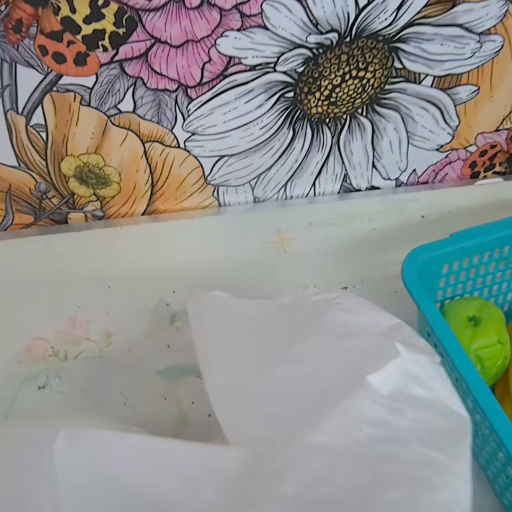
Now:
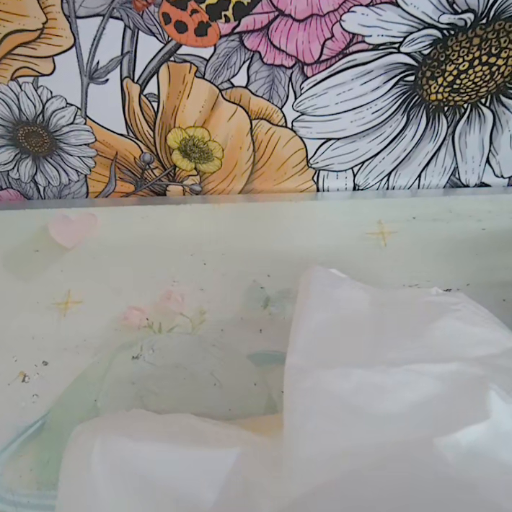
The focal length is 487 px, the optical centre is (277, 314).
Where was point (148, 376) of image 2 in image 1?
[55, 404]
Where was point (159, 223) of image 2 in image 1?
[61, 252]
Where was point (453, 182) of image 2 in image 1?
[346, 188]
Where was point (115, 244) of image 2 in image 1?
[15, 276]
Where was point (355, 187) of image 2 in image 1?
[255, 199]
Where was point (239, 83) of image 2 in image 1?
[126, 108]
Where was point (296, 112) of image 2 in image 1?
[186, 132]
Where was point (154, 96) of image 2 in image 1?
[41, 126]
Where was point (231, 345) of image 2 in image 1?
[140, 364]
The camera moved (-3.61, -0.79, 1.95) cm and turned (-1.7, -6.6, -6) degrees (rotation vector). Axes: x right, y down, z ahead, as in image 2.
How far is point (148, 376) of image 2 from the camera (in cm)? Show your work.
Match in image 1: (55, 404)
Lens distortion: small, but non-square pixels can throw off triangulation
Depth by eye ~ 43.4 cm
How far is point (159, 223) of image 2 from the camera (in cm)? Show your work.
Match in image 1: (61, 252)
Lens distortion: small, but non-square pixels can throw off triangulation
Depth by eye ~ 53.2 cm
